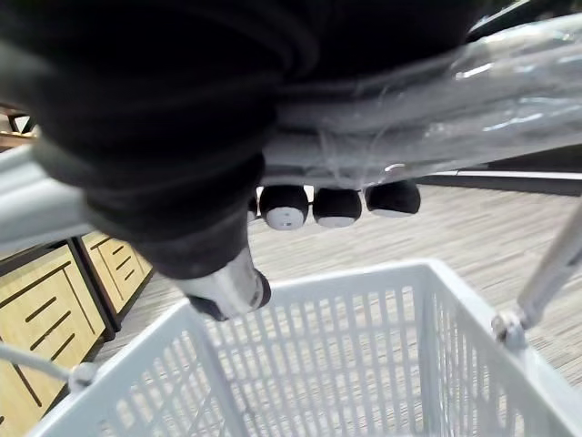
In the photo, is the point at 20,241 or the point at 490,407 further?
the point at 490,407

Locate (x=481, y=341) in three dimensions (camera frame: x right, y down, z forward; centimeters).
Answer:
(10.7, 6.1, 14.7)

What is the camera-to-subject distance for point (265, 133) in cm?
5.9

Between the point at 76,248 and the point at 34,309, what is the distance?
1.468 feet

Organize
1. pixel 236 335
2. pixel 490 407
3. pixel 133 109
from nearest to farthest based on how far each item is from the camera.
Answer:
pixel 133 109
pixel 490 407
pixel 236 335

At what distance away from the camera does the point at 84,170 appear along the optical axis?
0.050 metres

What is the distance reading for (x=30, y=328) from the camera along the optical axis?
116.4 cm

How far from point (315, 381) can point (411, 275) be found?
14.9 cm

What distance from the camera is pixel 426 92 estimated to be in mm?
63

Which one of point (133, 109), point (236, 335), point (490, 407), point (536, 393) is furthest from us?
point (236, 335)

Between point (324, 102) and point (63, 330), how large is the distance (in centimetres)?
175.0

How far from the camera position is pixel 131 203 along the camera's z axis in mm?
55

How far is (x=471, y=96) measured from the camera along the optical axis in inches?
2.44

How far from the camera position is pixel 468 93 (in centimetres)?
6.2

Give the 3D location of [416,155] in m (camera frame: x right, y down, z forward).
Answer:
(0.034, -0.019, 0.069)

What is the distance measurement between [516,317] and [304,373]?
21.6cm

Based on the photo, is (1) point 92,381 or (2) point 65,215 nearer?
(2) point 65,215

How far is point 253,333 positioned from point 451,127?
0.269 metres

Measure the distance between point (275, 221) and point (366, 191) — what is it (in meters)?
0.044

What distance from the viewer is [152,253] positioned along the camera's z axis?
6.4 centimetres

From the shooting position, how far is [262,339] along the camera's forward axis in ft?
0.941

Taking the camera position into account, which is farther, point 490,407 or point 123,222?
point 490,407

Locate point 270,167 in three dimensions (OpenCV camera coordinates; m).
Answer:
(-0.004, -0.017, 0.075)
